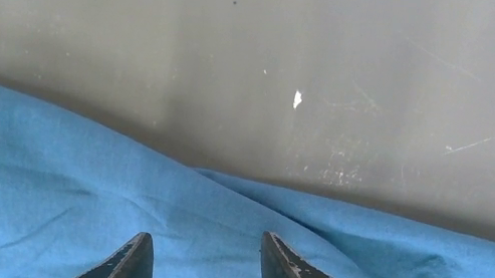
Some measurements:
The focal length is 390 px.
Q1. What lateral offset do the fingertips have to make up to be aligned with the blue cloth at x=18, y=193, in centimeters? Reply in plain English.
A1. For the fingers to line up with the blue cloth at x=18, y=193, the hand should shift 7.5 cm left.

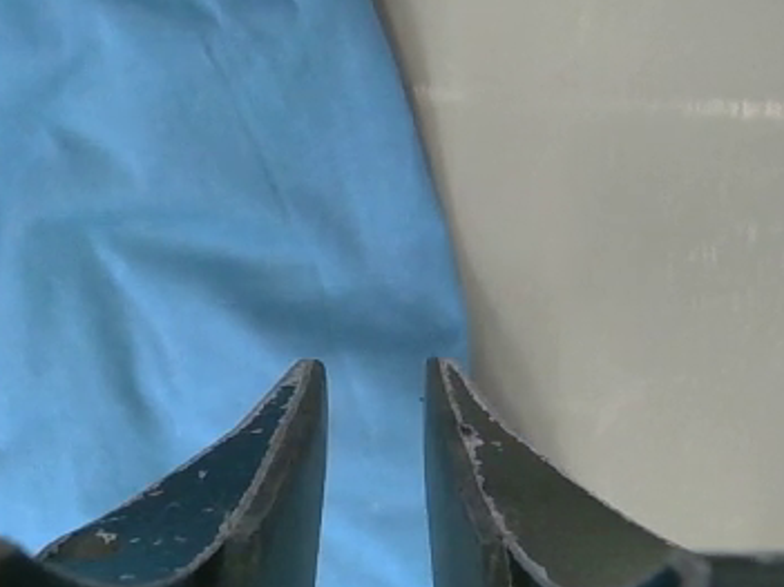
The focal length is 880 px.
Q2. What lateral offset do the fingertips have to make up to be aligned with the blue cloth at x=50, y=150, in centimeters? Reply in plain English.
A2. For the fingers to line up with the blue cloth at x=50, y=150, the hand should shift 8.2 cm left.

